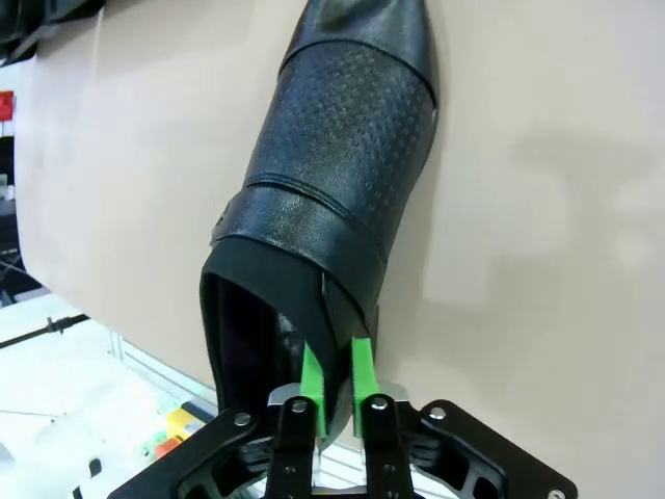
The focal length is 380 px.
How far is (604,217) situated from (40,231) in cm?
63.6

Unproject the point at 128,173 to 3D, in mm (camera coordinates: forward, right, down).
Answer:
(303, -186, -76)

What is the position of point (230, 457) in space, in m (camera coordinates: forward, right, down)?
(0.090, -0.028, 0.055)

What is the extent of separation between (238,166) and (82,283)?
298 mm

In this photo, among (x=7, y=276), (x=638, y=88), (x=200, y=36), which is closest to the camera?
(x=638, y=88)

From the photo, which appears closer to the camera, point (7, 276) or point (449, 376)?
point (449, 376)

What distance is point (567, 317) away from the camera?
16.9 centimetres

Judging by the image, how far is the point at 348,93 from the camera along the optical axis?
5.70 inches

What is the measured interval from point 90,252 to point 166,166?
0.579 ft

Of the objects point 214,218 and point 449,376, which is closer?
point 449,376

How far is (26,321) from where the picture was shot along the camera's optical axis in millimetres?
1126

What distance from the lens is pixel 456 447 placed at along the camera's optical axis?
3.44 inches

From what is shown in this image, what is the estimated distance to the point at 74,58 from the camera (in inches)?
12.93

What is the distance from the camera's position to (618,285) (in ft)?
0.501

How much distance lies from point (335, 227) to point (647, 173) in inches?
6.17

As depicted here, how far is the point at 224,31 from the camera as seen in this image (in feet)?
0.745

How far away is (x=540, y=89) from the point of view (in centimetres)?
15.3
